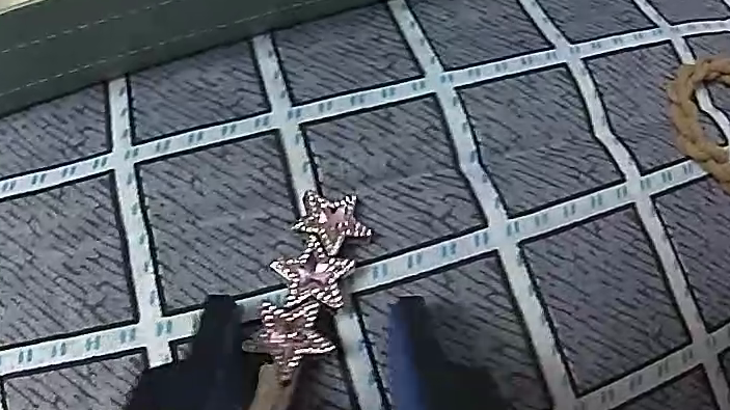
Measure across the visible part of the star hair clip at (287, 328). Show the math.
Physical span ≈ 1.7 cm
Edges: (258, 318), (337, 345)
Span in pixels = √((337 - 258)² + (345 - 318)²) = 83 px
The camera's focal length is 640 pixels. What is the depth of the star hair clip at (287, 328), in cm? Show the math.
Distance from the camera = focal length × physical span / span in pixels = 640 × 1.7 / 83 = 13.1 cm
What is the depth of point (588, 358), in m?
0.121
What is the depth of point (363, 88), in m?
0.154
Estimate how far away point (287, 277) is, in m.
0.129
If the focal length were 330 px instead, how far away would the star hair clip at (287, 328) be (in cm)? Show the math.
Distance from the camera = focal length × physical span / span in pixels = 330 × 1.7 / 83 = 6.8 cm
